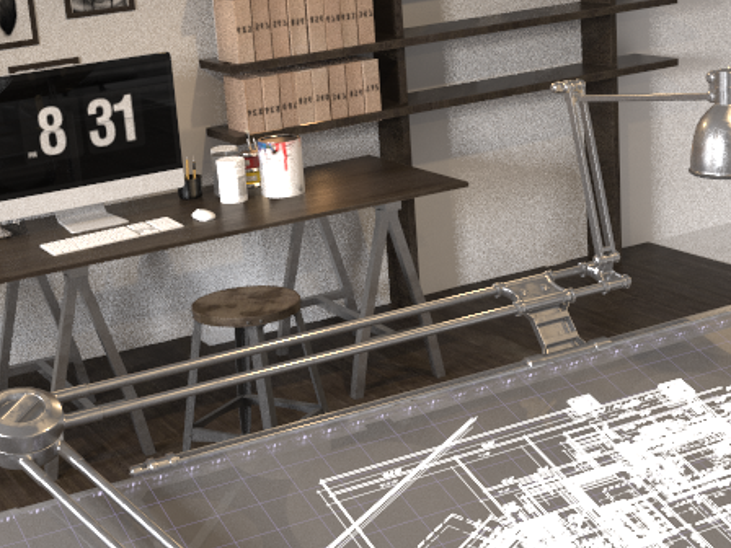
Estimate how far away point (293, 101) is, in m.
5.162
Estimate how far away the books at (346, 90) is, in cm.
528.0
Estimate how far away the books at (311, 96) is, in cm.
522.0
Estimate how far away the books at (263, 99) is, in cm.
514.2
